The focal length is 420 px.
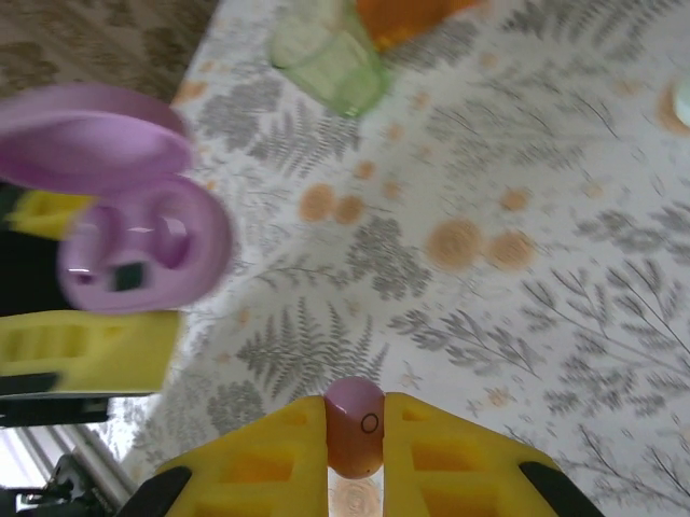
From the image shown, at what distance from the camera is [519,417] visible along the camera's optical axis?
0.836 feet

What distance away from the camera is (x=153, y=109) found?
10.8 centimetres

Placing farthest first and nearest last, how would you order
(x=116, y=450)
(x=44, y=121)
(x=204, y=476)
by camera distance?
1. (x=116, y=450)
2. (x=44, y=121)
3. (x=204, y=476)

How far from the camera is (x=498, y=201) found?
0.306m

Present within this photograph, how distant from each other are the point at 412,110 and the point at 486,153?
0.089 m

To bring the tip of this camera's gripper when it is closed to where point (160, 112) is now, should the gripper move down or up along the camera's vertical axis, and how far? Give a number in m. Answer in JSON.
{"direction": "up", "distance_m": 0.073}

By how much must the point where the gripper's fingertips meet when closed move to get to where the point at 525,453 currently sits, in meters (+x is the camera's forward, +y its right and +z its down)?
(-0.029, 0.026, -0.005)

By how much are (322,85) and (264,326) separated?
8.70 inches

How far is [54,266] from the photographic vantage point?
0.479 ft

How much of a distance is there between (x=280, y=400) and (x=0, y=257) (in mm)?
251

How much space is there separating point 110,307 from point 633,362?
0.258m

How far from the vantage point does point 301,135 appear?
17.64 inches

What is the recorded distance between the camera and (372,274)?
344mm

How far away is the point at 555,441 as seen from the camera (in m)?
0.241

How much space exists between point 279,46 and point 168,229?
305mm

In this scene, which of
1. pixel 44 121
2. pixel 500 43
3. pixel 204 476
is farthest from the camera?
pixel 500 43

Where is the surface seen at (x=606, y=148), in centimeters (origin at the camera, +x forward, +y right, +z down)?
(27.7, 17.2, -7.3)

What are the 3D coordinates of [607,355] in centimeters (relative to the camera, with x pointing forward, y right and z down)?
(24.0, 15.0, 5.6)

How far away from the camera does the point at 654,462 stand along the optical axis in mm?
215

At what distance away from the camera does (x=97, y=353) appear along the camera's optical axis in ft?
0.408

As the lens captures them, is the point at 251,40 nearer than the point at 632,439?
No

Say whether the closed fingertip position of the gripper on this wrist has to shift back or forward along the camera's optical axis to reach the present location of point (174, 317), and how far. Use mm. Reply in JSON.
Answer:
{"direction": "forward", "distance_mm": 40}

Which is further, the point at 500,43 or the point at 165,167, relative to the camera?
the point at 500,43

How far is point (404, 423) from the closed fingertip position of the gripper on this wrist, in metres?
0.020

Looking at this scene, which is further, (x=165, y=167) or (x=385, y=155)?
(x=385, y=155)

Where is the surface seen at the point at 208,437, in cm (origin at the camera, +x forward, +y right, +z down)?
(38.4, -12.8, 16.5)

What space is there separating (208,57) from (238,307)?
0.413 metres
